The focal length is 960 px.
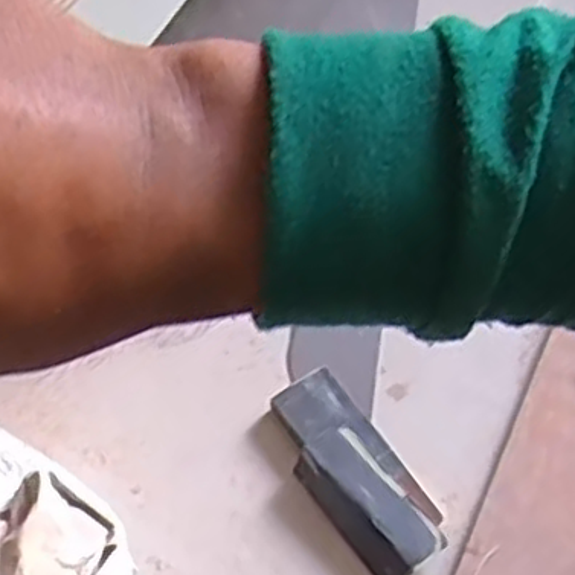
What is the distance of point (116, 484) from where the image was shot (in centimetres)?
70.7

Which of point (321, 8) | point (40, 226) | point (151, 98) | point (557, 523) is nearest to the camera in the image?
point (40, 226)

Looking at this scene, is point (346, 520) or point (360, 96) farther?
point (346, 520)

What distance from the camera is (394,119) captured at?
0.202m

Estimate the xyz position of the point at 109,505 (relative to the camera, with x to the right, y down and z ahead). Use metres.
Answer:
(-0.130, 0.159, 0.694)

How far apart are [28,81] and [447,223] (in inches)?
3.38

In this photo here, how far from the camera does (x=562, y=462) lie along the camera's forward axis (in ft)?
2.357

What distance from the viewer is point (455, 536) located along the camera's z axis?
26.75 inches

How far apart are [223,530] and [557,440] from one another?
0.272 m

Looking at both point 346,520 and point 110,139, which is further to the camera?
point 346,520

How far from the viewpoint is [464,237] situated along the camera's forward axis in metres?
0.199

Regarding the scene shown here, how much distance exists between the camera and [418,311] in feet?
0.703

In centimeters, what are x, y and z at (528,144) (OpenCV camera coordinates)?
(5.0, -3.0, 19.9)

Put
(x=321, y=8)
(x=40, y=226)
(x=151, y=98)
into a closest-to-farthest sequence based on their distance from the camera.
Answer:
(x=40, y=226) < (x=151, y=98) < (x=321, y=8)

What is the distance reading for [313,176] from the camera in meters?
0.198

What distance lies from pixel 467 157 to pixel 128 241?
0.232 feet

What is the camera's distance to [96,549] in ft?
1.442

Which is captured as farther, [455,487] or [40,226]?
[455,487]

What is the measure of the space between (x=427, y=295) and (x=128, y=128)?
0.072 metres

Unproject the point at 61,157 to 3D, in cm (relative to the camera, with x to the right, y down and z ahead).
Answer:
(-4.1, -2.3, 17.6)

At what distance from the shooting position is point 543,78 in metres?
0.202

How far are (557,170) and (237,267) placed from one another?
0.071 m

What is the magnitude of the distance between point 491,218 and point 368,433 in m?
0.532
